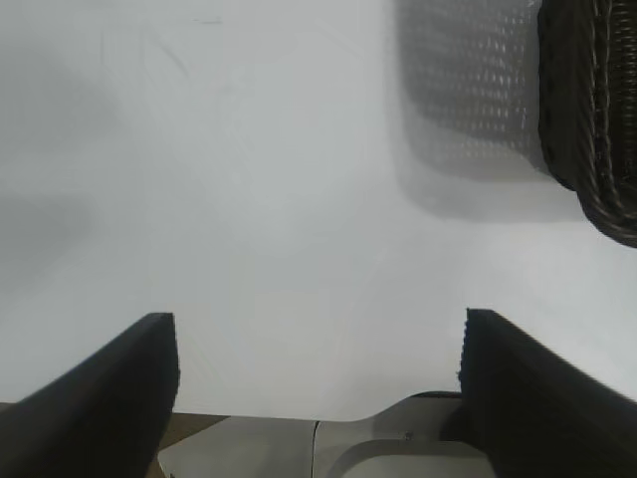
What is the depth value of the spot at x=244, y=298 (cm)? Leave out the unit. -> 32.9
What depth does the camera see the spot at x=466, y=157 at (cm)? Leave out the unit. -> 34.4
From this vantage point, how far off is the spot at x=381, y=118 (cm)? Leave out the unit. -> 33.8
